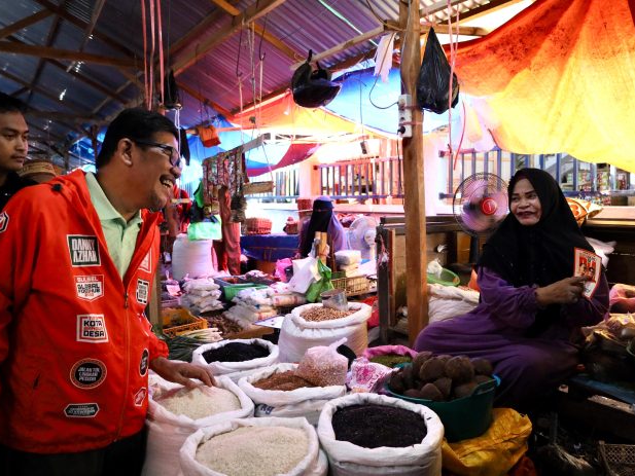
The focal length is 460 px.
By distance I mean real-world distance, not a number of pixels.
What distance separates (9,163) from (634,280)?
16.2ft

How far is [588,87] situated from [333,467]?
3538mm

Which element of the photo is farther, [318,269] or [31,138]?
[31,138]

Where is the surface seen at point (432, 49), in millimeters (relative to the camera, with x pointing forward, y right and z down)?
(3437, 863, -1408)

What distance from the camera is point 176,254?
792 cm

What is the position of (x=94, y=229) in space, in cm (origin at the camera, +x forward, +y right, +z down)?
(159, -75, -3)

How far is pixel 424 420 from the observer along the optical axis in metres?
1.75

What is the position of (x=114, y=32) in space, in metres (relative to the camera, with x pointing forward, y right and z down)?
(8.57, -3.68, -3.75)

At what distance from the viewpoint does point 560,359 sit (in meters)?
2.74

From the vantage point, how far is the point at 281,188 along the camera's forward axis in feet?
47.7

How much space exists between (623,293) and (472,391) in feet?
8.42

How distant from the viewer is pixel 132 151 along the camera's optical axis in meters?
1.70

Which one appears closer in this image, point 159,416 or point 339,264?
point 159,416

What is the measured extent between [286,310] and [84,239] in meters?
4.14

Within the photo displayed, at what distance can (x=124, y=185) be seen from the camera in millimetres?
1709

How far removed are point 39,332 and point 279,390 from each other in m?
1.01

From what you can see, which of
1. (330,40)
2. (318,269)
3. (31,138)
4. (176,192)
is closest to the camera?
(318,269)

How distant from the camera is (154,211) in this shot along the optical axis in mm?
1794

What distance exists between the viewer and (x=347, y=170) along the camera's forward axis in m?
11.2

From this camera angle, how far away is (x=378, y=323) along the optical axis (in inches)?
184

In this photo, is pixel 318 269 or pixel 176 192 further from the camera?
pixel 176 192

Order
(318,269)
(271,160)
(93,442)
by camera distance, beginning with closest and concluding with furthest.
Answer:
1. (93,442)
2. (318,269)
3. (271,160)

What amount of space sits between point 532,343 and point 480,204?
128cm
